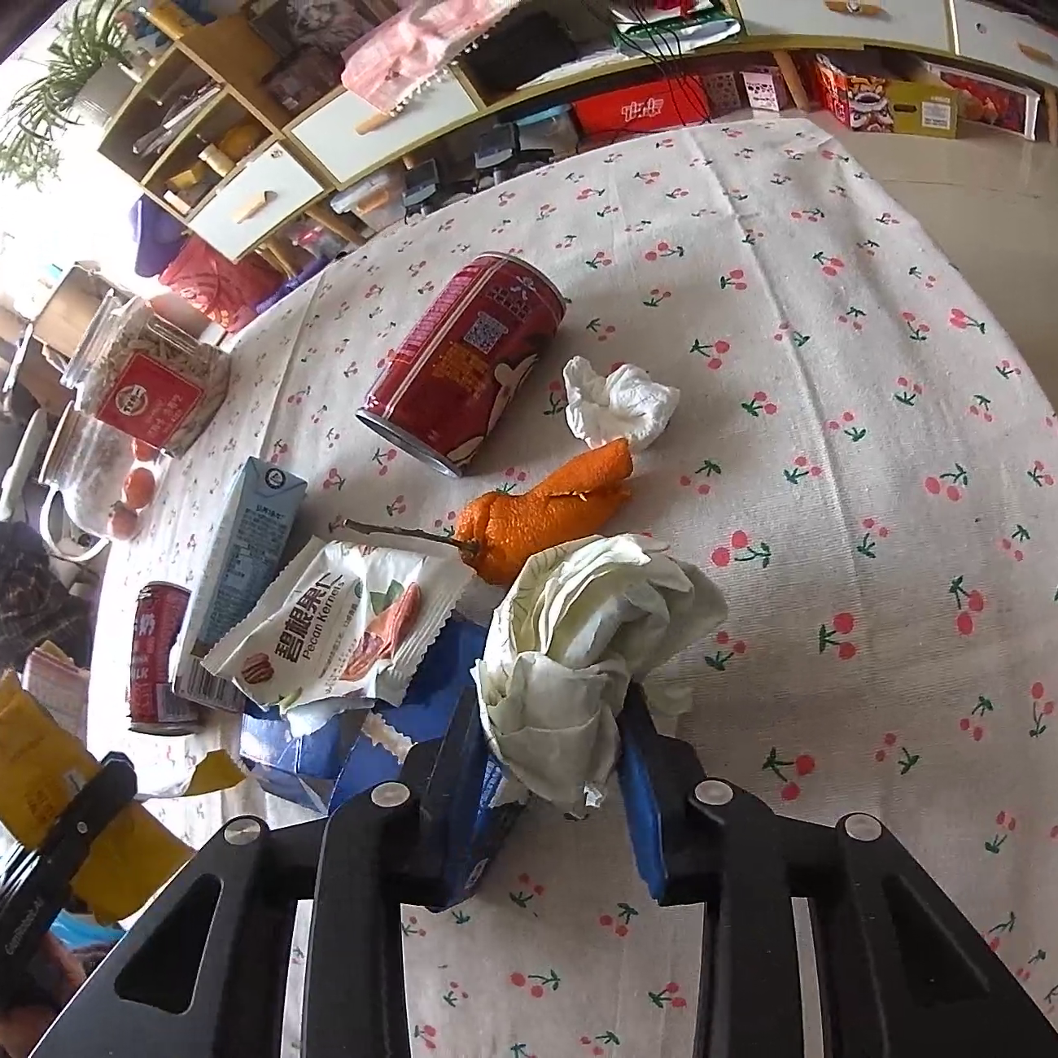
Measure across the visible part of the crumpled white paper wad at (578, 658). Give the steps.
True size ≈ 6.0 cm
Edge pixels: (503, 769), (658, 541)
Size in the image = √((658 - 503)² + (769 - 541)²) = 276 px
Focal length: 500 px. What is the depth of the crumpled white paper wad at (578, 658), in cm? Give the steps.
Depth = focal length × true size / size in the image = 500 × 6.0 / 276 = 10.9 cm
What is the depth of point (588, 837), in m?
0.144
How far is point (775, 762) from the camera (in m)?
0.128
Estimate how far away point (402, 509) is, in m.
0.216
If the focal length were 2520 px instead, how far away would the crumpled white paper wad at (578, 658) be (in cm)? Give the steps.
Depth = focal length × true size / size in the image = 2520 × 6.0 / 276 = 54.8 cm
